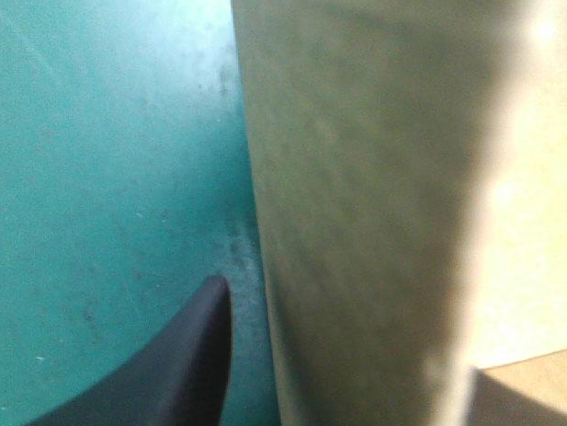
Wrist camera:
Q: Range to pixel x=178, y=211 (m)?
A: 0.19 m
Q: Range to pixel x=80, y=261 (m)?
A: 0.19 m
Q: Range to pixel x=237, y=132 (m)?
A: 0.19 m
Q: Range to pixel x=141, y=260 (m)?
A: 0.19 m
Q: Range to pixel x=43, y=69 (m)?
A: 0.17 m
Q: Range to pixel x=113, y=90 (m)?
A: 0.18 m
